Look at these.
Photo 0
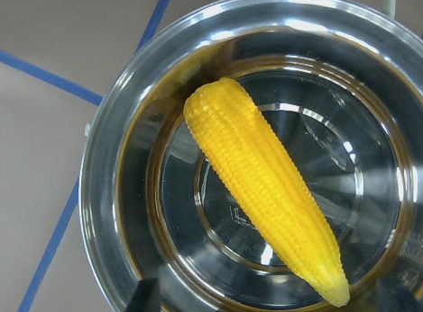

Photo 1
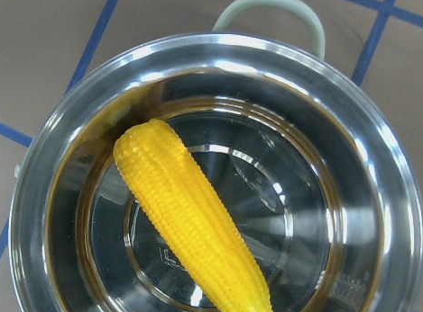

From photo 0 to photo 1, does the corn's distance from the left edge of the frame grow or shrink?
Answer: Shrink
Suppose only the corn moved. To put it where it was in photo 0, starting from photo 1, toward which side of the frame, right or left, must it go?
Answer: Right
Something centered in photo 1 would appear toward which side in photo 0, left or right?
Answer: Right
